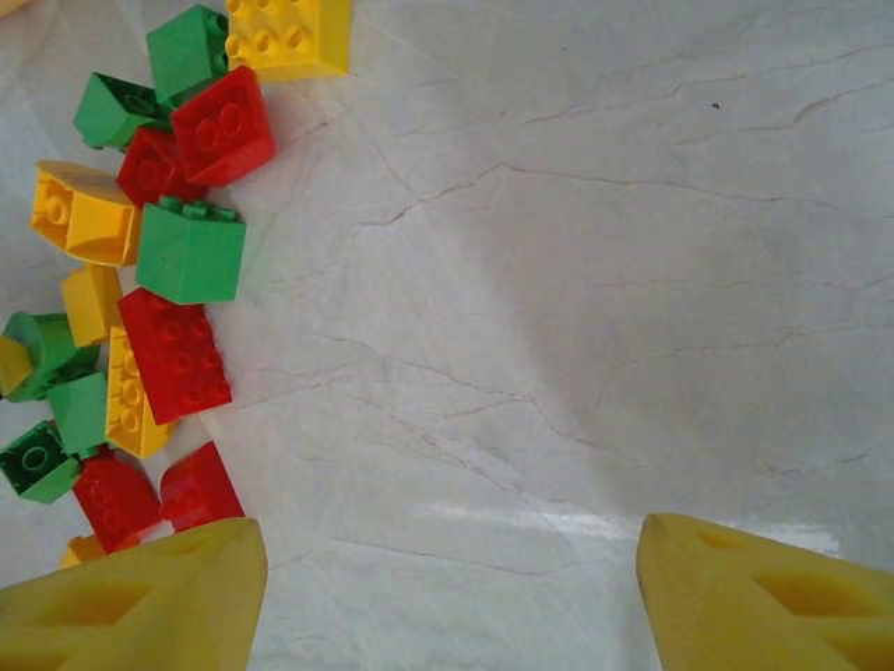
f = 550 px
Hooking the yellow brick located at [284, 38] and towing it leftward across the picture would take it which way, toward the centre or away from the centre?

away from the centre

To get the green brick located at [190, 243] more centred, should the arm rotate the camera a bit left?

yes

